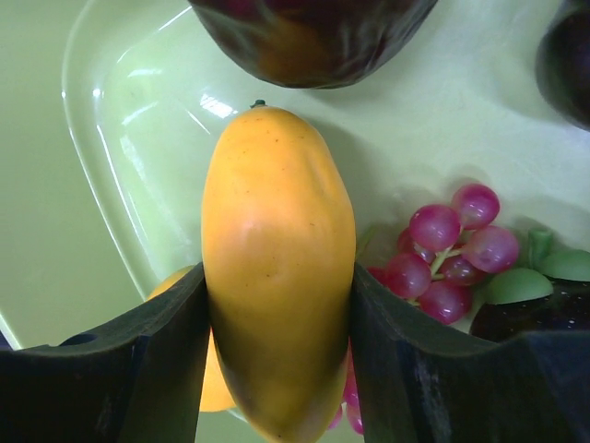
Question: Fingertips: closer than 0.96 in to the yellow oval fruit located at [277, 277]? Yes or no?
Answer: no

